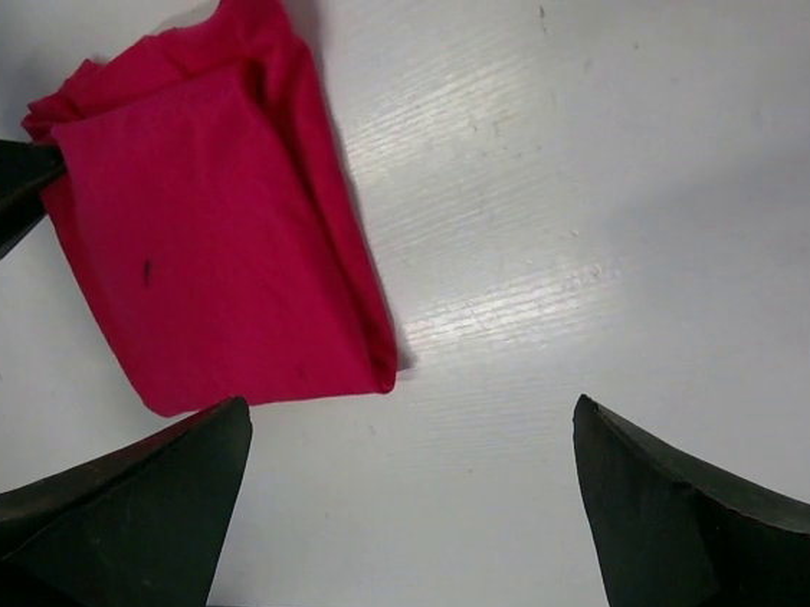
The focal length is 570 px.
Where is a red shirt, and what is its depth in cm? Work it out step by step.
Pixel: (203, 245)
Endpoints: (150, 36), (260, 403)
Apparent size = √((260 - 150)² + (403 - 36)²) = 383 px
Actual size ≈ 23.3 cm
Distance = focal length × actual size / apparent size = 570 × 23.3 / 383 = 34.7 cm
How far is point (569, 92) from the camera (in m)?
0.261
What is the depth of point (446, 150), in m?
0.294
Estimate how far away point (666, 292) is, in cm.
28.2
